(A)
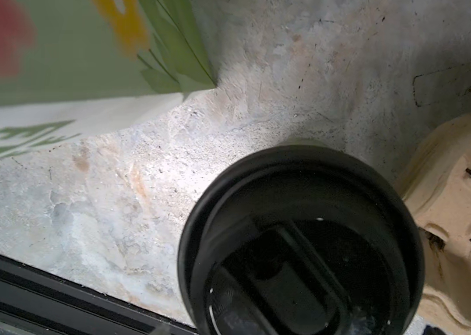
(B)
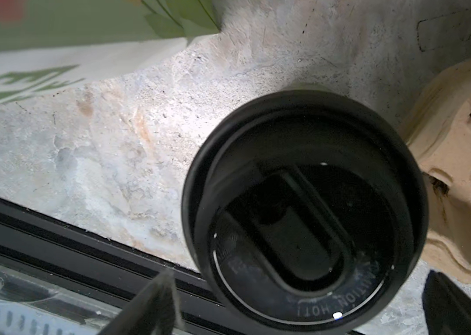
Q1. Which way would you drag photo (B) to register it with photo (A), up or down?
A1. Down.

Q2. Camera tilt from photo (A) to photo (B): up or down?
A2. Down.

